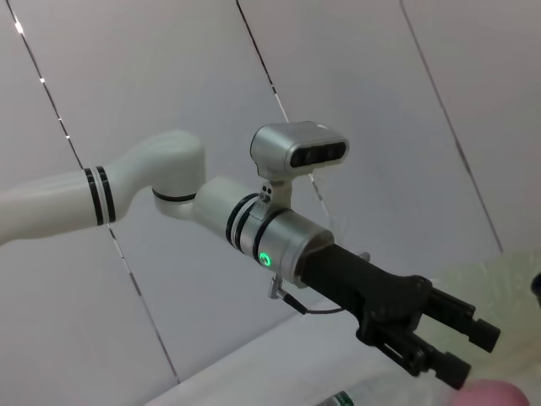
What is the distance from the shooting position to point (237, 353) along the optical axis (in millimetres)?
936

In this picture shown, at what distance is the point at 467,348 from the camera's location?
52.9 centimetres

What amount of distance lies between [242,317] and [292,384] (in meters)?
0.304

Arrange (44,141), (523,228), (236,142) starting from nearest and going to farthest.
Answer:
(523,228)
(44,141)
(236,142)

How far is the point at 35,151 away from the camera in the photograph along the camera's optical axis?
2.861 feet

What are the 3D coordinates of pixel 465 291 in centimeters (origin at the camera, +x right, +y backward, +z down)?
(24.3, -66.4, 11.2)

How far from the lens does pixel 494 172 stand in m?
0.659

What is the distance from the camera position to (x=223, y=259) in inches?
38.44

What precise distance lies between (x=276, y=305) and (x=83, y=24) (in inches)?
24.75

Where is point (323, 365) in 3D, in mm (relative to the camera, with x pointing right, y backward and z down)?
(65, -709, 223)

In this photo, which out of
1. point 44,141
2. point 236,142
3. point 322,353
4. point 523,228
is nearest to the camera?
point 523,228

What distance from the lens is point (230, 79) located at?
1.005 metres

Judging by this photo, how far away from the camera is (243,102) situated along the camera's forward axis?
1.011 m

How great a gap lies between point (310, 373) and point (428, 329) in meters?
0.179

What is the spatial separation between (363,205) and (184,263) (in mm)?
347

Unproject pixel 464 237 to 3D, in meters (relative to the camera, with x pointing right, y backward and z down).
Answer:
(0.275, -0.752, 0.048)

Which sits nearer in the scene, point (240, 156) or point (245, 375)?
point (245, 375)

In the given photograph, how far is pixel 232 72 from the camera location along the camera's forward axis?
1.008 metres

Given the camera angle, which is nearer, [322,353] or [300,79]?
[322,353]

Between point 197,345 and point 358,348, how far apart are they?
1.170 feet

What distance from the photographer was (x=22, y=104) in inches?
34.32

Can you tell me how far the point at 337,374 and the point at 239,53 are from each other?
2.109 ft

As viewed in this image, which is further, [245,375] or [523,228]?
[245,375]
